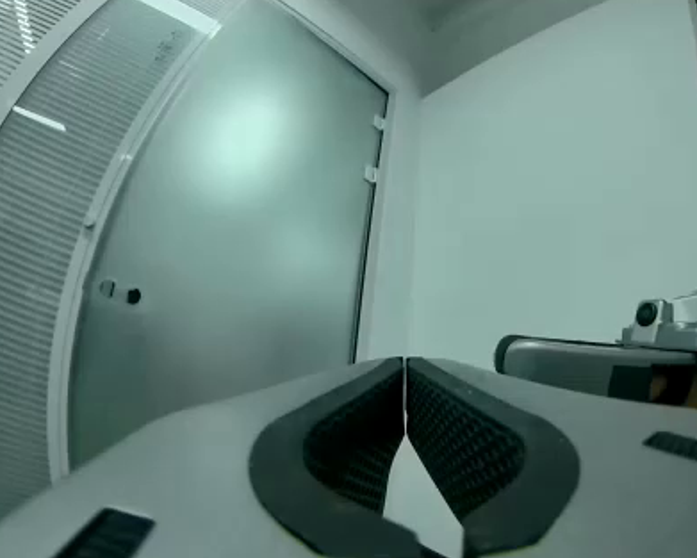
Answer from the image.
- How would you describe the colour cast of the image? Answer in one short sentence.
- The image has a cool, greenish tint.
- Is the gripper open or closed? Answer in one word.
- Closed
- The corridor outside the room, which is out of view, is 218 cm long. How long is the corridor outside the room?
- 218 cm
- nearer the camera? the spot at pixel (482, 164) or the spot at pixel (264, 325)
- the spot at pixel (264, 325)
- How far would I have to move to get from the door at (234, 221) to the spot at pixel (344, 123) in a straight line?
- 64.8cm
- Is the spot at pixel (489, 357) in front of the spot at pixel (564, 305), as seen from the camera? Write 1 for yes and 0 for no.
- 0
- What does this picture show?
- A wide-angle view past a gripper with dark, textured fingers shows a frosted glass door, a plain pale wall, a section of blinds on the left and part of some grey equipment on the right.
